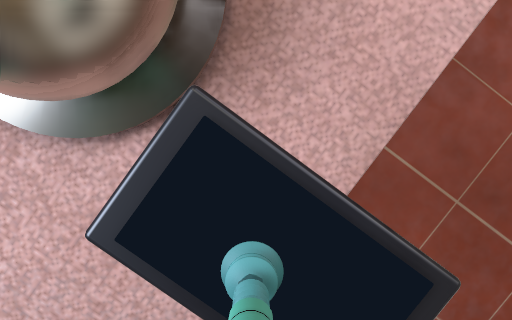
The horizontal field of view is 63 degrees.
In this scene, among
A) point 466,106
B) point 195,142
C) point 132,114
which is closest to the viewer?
point 195,142

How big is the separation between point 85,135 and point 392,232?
10.39 inches

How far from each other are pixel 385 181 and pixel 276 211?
40.12 inches

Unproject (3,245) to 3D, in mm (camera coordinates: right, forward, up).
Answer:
(-229, 380, -78)

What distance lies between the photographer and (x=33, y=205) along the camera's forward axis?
0.376 meters

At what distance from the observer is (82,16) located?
25.0 centimetres

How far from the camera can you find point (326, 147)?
1.229ft

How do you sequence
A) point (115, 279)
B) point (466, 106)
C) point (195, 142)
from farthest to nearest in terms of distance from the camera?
point (466, 106), point (115, 279), point (195, 142)

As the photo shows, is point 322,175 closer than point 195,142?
No

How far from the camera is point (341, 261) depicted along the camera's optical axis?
0.718 feet

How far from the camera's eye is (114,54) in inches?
10.91

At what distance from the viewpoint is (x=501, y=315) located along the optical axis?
3.999ft

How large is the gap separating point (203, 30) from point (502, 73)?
1.079 metres

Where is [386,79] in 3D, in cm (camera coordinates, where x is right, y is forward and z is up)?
(11.5, 36.9, 7.1)

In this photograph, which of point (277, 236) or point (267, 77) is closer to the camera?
point (277, 236)

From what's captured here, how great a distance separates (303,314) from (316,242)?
0.040 m

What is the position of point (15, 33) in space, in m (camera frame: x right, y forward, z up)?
(-0.140, 0.243, 0.074)

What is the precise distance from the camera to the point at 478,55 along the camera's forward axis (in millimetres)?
1138

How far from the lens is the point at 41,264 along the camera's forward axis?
38.2 centimetres

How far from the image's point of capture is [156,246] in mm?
216

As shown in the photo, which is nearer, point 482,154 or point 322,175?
point 322,175

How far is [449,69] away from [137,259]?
1.134 meters

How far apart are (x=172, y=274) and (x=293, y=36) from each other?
9.22 inches
